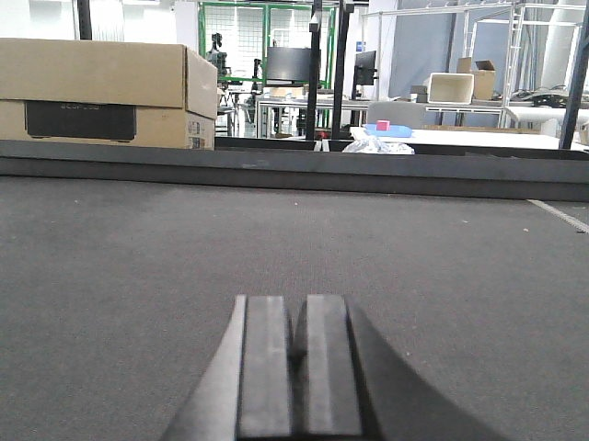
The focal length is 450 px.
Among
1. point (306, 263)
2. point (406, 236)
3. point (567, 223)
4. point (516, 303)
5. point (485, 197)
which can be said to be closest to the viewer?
point (516, 303)

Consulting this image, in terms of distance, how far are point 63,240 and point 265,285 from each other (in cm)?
31.5

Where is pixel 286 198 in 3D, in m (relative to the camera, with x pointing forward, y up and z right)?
(0.898, 0.015, -0.015)

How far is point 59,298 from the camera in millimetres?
487

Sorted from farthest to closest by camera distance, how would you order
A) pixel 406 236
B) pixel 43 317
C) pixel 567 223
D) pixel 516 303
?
1. pixel 567 223
2. pixel 406 236
3. pixel 516 303
4. pixel 43 317

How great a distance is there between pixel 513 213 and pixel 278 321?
855 millimetres

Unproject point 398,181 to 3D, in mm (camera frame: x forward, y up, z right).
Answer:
(956, 52, 216)

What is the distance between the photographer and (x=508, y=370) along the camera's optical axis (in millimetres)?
392

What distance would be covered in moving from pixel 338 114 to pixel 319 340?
1.913m

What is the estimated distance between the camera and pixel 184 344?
412 millimetres

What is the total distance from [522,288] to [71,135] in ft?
2.978

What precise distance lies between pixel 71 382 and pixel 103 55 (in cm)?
77.8

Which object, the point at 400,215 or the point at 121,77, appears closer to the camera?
the point at 400,215

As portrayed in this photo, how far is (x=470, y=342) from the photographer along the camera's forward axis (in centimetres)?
43.1

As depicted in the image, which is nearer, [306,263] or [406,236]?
[306,263]

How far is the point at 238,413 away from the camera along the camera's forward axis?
0.078 meters

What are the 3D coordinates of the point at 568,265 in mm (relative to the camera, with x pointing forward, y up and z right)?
(620, -78, 366)

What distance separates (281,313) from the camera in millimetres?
104

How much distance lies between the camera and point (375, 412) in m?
0.073

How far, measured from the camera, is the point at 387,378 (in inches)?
3.28

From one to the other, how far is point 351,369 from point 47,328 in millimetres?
425

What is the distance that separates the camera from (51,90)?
0.974m

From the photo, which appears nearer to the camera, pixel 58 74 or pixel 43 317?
pixel 43 317
